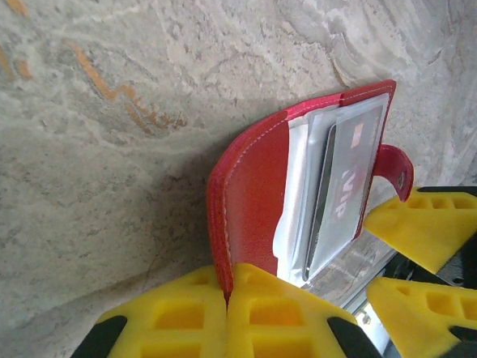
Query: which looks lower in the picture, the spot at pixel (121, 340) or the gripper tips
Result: the spot at pixel (121, 340)
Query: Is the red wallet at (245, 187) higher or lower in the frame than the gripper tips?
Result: higher
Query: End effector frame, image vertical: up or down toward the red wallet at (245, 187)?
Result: up
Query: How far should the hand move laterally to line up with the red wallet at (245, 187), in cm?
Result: right by 0.6
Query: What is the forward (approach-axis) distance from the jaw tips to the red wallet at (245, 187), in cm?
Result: 2.1
